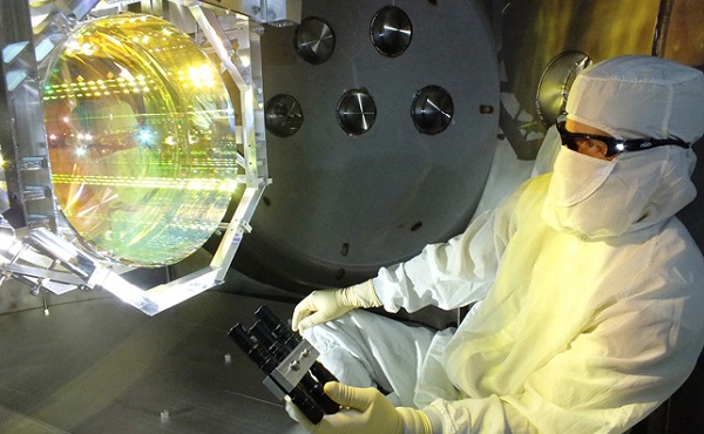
Need depth of the safety glasses at (615, 142) from the camera. 928 mm.
Please report the distance between the lens and the golden mirror surface. 1157 mm.
Tell me the distance between the camera and the white latex glove at (332, 304). 1296 mm.
Taking depth into account, what's the distance between the spot at pixel (327, 6) and the white latex glove at (332, 304)? 517 mm.
Taking depth into account, what's the distance between the golden mirror surface at (140, 138) and the safety glasses at (615, 142)? 680 mm.
